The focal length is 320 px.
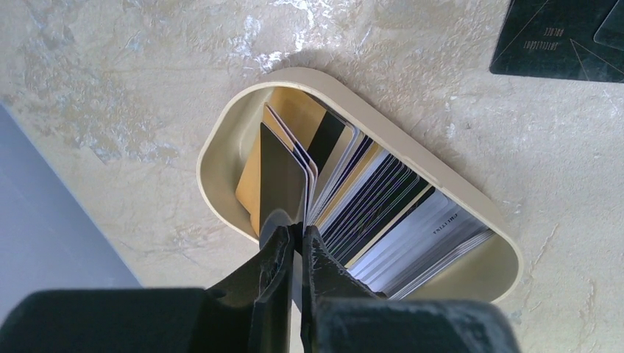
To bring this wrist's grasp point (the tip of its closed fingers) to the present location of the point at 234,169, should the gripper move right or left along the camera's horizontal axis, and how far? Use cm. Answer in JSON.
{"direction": "left", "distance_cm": 4.5}

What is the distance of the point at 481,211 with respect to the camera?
0.162m

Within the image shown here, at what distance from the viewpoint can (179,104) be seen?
0.205 meters

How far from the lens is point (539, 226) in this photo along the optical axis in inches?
8.02

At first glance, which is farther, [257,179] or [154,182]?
[154,182]

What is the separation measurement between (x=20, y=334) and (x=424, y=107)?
0.182 meters

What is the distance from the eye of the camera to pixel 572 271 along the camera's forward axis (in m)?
0.217

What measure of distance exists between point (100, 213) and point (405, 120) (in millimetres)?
268

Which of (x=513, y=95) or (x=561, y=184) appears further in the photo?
(x=561, y=184)

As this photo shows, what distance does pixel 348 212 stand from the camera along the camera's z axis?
17.9cm

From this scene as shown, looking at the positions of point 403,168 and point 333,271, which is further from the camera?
point 403,168

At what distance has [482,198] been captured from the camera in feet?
0.593

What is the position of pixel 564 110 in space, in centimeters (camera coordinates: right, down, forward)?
(13.1, -3.6, 16.6)

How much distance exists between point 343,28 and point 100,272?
0.338 m

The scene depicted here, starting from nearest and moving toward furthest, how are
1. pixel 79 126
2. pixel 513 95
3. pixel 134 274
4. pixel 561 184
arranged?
pixel 513 95 < pixel 561 184 < pixel 79 126 < pixel 134 274

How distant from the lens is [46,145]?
246 millimetres

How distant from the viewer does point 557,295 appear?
9.08 inches

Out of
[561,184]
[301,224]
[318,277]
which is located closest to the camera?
[318,277]

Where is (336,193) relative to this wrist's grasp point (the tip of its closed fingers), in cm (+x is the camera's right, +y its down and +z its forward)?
(1.9, -1.7, 2.5)

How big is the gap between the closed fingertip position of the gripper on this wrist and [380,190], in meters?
0.050

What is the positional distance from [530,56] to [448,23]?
0.044 m

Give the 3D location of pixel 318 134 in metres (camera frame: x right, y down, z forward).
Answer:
(0.001, -0.022, 0.156)

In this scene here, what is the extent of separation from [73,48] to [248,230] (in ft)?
0.527

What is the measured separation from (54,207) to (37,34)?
6.27 inches

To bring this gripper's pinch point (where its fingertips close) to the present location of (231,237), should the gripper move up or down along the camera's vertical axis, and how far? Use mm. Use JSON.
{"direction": "down", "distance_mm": 23}

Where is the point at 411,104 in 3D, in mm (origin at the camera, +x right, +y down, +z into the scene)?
(54, -42, 179)

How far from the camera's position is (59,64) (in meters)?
0.206
